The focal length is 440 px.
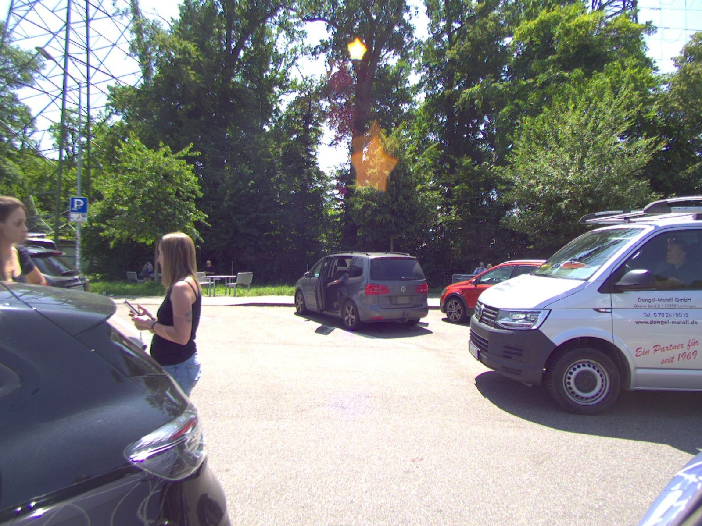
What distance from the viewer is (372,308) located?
28.5 feet

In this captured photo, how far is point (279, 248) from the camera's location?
28.7 meters

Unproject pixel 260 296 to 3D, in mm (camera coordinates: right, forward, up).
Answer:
(-3153, 15080, -1136)

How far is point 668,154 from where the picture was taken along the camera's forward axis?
2228cm

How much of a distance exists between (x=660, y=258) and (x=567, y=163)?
43.3ft

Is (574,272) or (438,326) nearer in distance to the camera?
(574,272)

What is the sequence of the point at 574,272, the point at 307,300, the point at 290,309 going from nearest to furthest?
the point at 574,272 < the point at 307,300 < the point at 290,309

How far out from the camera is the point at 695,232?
457 centimetres

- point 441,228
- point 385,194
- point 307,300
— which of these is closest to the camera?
point 307,300

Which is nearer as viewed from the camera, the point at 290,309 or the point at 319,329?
the point at 319,329

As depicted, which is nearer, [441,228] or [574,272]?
[574,272]

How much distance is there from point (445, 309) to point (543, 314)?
6.37m

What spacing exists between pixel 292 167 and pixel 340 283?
17.1m

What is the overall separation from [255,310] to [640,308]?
967 centimetres

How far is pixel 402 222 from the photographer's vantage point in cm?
1812

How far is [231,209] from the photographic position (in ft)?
87.5

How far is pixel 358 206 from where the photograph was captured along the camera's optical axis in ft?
59.3

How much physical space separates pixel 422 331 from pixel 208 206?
20.3m

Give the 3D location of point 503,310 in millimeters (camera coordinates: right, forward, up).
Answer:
(1660, 4800, -496)

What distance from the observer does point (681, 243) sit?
468 cm

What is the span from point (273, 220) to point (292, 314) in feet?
51.1

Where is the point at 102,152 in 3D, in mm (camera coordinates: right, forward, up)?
(-15809, 27222, 6747)

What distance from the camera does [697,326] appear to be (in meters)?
4.21
